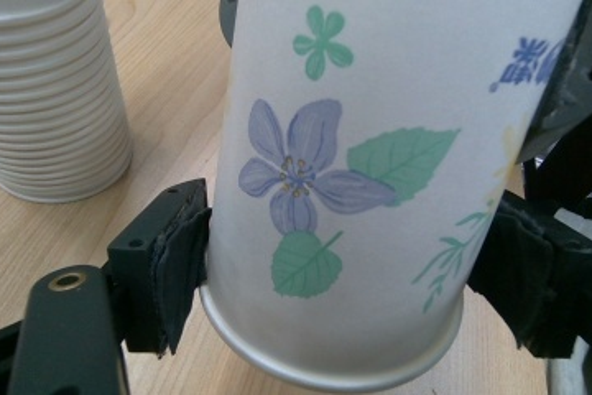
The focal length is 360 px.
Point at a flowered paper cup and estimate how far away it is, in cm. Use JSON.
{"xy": [387, 89], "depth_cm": 5.5}
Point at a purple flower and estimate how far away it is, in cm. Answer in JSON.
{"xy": [290, 167], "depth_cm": 6.4}
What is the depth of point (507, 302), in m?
0.080
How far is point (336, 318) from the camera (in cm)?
7.4
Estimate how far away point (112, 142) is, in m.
0.185
